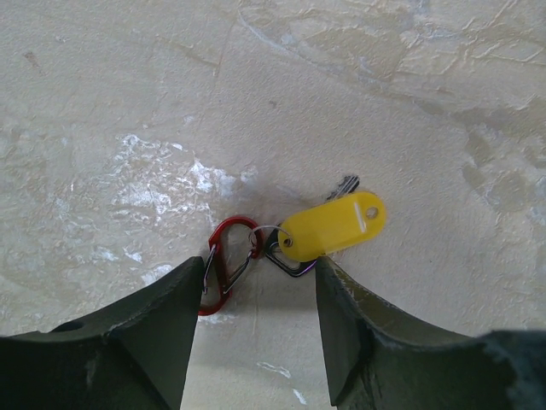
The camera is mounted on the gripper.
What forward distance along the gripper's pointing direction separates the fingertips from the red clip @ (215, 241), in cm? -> Around 0.9 cm.
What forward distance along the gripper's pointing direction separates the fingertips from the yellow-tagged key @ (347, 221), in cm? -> Around 1.3 cm.
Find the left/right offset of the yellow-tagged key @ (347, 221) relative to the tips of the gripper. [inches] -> 1.5 in to the right.
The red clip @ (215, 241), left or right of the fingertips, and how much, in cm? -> 2.0 cm to the left.
